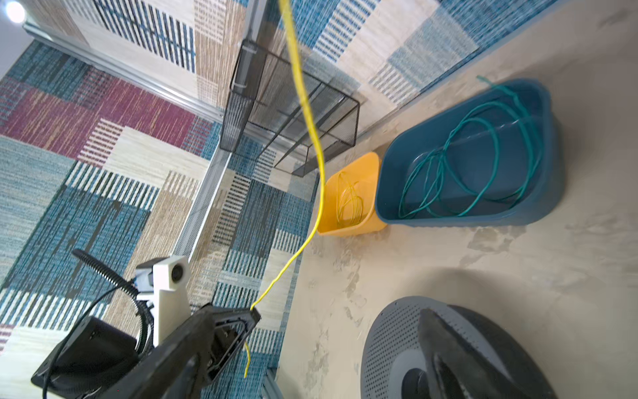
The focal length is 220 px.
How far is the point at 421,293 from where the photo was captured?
0.35m

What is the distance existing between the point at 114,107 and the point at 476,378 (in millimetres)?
974

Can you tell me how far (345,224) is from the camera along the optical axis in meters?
0.61

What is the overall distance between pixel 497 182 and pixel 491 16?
27.7 centimetres

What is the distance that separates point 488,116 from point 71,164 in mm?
982

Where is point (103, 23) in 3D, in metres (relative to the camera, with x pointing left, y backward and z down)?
(0.534, -0.565, -0.409)

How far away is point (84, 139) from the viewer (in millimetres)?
652

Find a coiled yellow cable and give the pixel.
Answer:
[348, 200]

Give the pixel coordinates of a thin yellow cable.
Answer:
(319, 155)

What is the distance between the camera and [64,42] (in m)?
0.65

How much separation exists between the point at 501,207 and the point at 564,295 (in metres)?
0.10

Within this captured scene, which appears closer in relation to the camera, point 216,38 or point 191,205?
point 216,38

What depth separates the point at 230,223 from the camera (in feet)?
2.60

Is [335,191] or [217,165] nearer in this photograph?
[335,191]

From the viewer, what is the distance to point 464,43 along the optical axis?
0.42m

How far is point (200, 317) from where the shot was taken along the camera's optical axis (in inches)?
3.43

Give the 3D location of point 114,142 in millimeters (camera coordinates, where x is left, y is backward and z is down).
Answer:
(612, -683, -154)

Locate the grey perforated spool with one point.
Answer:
(386, 338)

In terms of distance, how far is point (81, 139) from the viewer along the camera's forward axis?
0.65 metres

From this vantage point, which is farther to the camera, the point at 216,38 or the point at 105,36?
the point at 105,36
